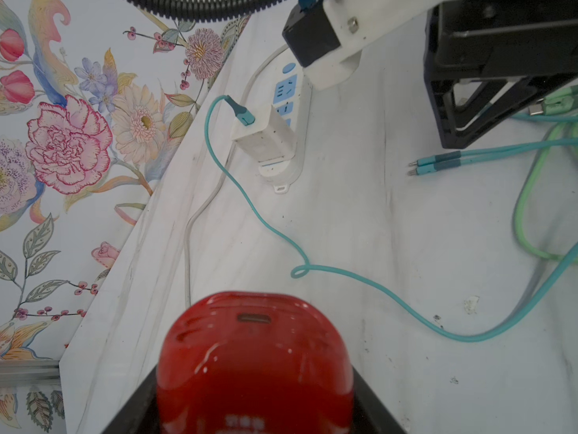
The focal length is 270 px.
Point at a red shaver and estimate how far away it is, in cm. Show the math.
Pixel: (249, 353)
Edge pixels: (157, 380), (353, 380)
Size in pixels = 353 - 157 = 196 px
True size ~ 5.1 cm
Distance = focal length * true size / size in pixels = 270 * 5.1 / 196 = 7.0 cm
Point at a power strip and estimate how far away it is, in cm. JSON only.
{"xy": [288, 88], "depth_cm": 35.2}
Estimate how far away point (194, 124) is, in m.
0.533
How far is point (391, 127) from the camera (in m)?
0.275
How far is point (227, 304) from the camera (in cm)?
7.4
